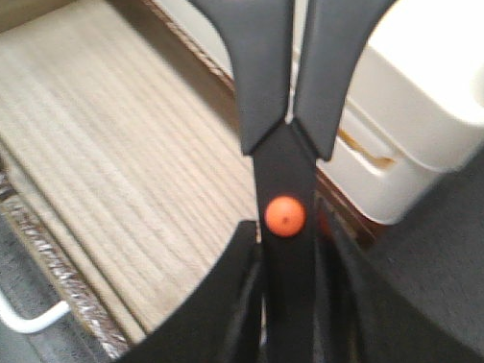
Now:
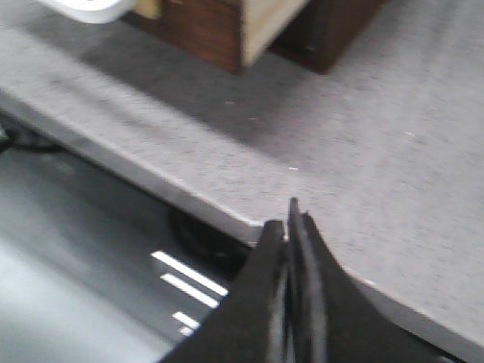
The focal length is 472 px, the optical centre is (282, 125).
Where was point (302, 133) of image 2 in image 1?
out of view
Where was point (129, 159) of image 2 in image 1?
out of view
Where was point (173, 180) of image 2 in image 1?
out of view
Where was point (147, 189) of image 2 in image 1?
out of view
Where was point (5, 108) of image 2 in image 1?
out of view
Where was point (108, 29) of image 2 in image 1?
hidden
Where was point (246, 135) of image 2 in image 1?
out of view
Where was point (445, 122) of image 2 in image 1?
out of view
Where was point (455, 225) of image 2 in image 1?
out of view
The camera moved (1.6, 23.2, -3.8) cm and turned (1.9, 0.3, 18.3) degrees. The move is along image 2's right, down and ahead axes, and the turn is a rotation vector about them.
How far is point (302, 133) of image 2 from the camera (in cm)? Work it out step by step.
In image 1: out of view, so can't triangulate
Estimated depth ≈ 42.5 cm
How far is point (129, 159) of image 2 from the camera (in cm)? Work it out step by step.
In image 1: out of view, so can't triangulate
Estimated depth ≈ 40.8 cm
